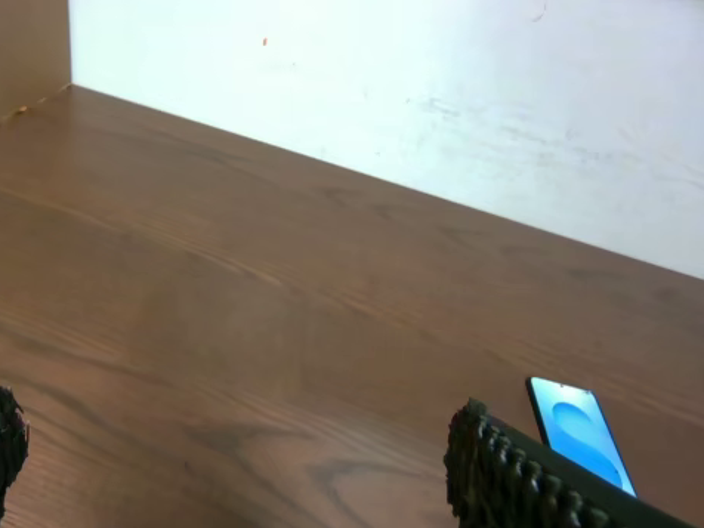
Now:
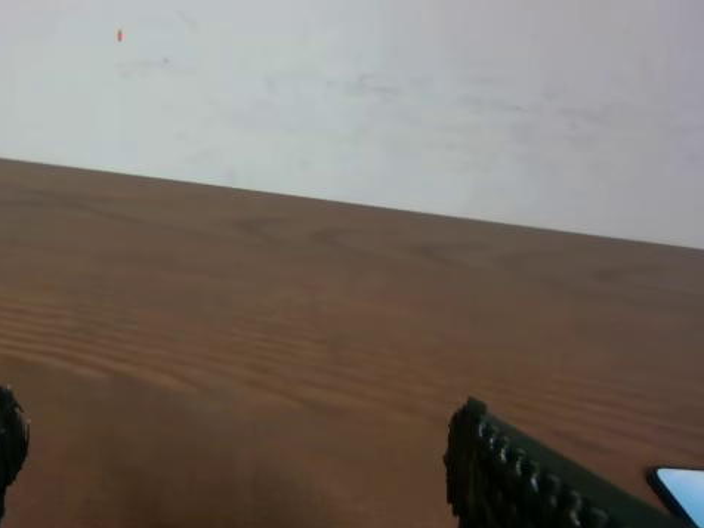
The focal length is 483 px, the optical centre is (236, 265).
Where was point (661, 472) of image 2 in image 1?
[533, 379]
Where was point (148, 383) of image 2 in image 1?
[264, 281]
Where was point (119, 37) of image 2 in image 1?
[264, 42]
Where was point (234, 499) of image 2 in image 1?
[305, 342]
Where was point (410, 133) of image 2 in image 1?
[460, 145]
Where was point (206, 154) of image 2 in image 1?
[308, 134]
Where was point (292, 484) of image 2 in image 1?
[334, 342]
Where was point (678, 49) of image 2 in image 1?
[672, 119]
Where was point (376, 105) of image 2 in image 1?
[439, 121]
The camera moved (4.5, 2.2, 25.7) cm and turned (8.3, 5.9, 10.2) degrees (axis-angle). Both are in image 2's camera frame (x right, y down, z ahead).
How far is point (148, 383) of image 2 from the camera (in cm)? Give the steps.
Match in image 1: (264, 281)
Lens distortion: small
Corrected for the turn = (264, 281) rotated by (-8.3, -5.9, -10.2) degrees = (223, 351)
Parallax in x = 223 - 148 = 75 px
Pixels from centre = 223 - 236 = -13 px
Depth = (focal length · move right - pixels from centre · move ahead) / parallax = (483 · 4.5 - (-13) · 25.7) / 75 = (2173.5 - (-334.1)) / 75 = 2507.6 / 75 = 33.4 cm
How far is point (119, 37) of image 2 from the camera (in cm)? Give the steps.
Match in image 1: (264, 42)
Lens distortion: small
Corrected for the turn = (264, 42) rotated by (-8.3, -5.9, -10.2) degrees = (182, 124)
Parallax in y = 124 - 37 = 87 px
Pixels from centre = 124 - 265 = -141 px
Depth = (focal length · move down - pixels from centre · move ahead) / parallax = (483 · 2.2 - (-141) · 25.7) / 87 = (1062.6 - (-3623.7)) / 87 = 4686.3 / 87 = 53.9 cm
